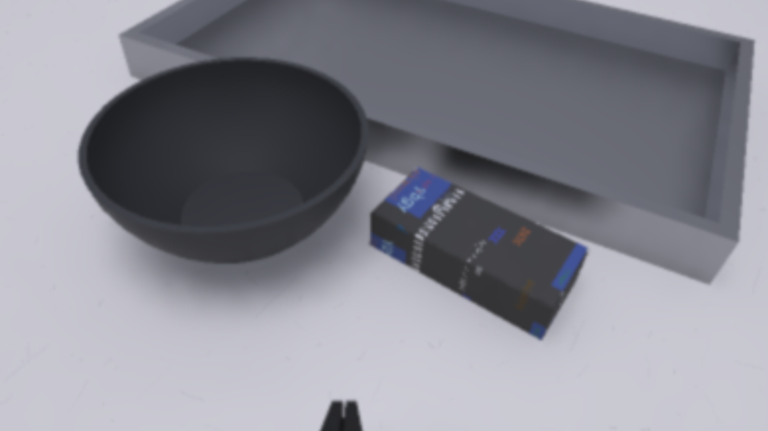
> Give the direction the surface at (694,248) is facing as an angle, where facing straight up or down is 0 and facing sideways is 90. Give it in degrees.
About 90 degrees.
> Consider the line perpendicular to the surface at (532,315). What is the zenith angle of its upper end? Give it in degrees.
About 90 degrees.
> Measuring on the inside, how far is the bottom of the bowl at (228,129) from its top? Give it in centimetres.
About 5.1cm.
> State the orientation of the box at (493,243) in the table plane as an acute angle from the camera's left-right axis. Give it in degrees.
About 35 degrees.
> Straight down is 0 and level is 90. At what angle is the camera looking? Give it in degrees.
About 44 degrees.
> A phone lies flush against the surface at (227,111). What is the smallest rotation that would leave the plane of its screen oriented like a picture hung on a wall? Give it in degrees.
About 30 degrees.
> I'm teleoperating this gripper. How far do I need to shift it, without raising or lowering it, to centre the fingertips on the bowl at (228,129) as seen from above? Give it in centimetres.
About 14.6cm.
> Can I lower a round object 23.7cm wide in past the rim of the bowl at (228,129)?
No.
